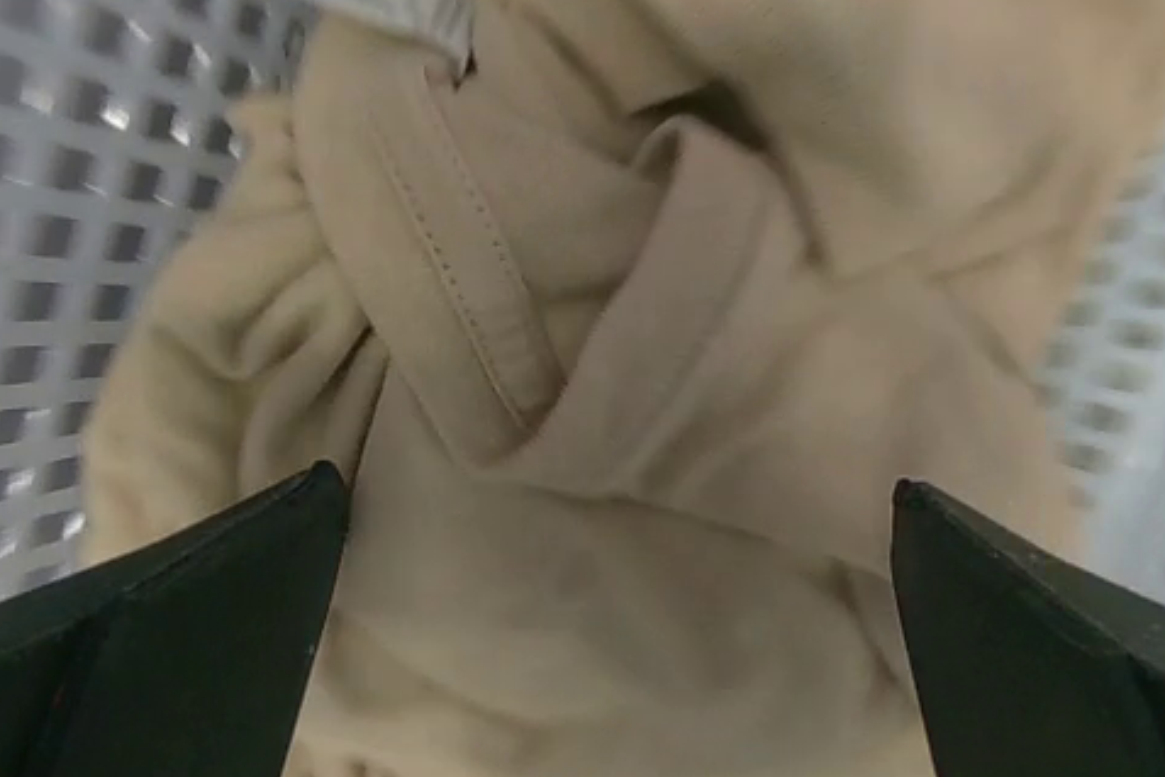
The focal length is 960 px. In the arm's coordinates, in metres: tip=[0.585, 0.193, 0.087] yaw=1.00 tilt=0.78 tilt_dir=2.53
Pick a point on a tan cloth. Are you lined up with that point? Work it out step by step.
Tan cloth: pixel (610, 695)
Where the gripper would land if lowered vertically: (614, 484)
Gap right in the image ≈ -0.002 m
Gap up in the image ≈ -0.040 m
Image right, in the arm's axes = (cos(yaw), sin(yaw)) = (cos(1.00), sin(1.00)) = (0.540, 0.841)
Image up, in the arm's axes = (-sin(yaw), cos(yaw)) = (-0.841, 0.540)
Move = gap right × image right + gap up × image up = -0.002 × (0.540, 0.841) + (-0.040) × (-0.841, 0.540) = (0.033, -0.023) m
New position = tip + move = (0.585, 0.193) + (0.033, -0.023) = (0.618, 0.170) m
Distance to move = √(0.033² + (-0.023)²) = 0.040 m
Lined up (within 0.02 m)? 0.040 ≥ 0.02, so no
